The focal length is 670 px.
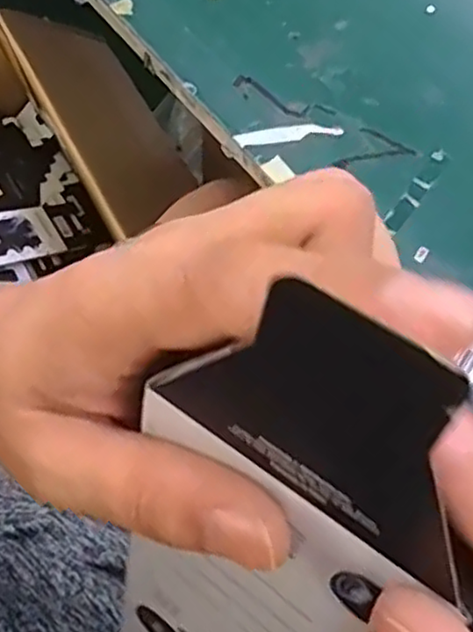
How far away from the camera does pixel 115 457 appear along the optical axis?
156mm

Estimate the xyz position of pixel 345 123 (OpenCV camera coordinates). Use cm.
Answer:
(6.9, -12.3, 42.3)

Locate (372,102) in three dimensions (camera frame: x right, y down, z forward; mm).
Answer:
(88, -139, 431)

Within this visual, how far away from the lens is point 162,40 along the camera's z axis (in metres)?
0.44

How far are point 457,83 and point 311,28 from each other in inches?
4.05

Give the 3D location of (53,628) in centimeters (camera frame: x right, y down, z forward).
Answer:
(-10.1, 16.7, 37.7)

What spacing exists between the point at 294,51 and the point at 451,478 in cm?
37.3

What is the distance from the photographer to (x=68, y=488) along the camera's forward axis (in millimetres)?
160

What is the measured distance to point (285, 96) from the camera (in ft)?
1.41

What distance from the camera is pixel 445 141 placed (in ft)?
1.40

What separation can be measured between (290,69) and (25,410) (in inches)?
13.42

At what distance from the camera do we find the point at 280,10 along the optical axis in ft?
1.48

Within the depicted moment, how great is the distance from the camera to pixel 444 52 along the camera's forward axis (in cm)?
44.6

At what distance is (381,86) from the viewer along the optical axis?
435 millimetres

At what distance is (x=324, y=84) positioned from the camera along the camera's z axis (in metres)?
0.43
